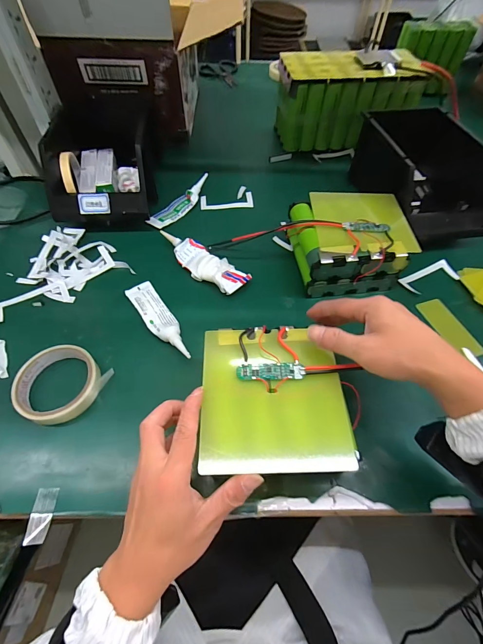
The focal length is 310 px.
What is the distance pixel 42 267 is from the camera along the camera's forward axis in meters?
0.48

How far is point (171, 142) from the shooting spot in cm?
67.8

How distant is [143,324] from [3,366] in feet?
0.58

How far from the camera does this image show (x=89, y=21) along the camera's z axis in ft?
1.72

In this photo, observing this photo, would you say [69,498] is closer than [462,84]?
Yes

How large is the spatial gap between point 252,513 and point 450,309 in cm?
38.5

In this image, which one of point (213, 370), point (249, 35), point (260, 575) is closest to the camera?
point (213, 370)

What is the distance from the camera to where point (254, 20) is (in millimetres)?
2088

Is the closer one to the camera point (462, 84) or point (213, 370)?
point (213, 370)

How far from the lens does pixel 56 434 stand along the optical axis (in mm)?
350

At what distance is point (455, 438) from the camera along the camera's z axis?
0.26 m

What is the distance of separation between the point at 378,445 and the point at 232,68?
107.2 centimetres

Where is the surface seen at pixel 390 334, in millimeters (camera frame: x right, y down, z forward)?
(128, 11, 266)

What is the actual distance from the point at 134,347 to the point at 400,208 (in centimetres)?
43.3

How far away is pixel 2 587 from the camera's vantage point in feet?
1.97

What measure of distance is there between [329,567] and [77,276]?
54.0 centimetres

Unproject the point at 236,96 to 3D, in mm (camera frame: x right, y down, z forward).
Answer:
(-14, -628, 862)

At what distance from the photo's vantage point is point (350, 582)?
0.40 m

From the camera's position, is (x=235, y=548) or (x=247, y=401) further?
(x=235, y=548)

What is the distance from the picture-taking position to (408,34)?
738 mm

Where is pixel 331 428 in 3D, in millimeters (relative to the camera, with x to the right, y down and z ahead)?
(81, 96, 279)

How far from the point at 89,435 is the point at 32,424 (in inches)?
2.70

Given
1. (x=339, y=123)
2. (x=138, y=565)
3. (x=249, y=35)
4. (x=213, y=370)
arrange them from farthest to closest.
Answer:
(x=249, y=35) > (x=339, y=123) > (x=213, y=370) > (x=138, y=565)
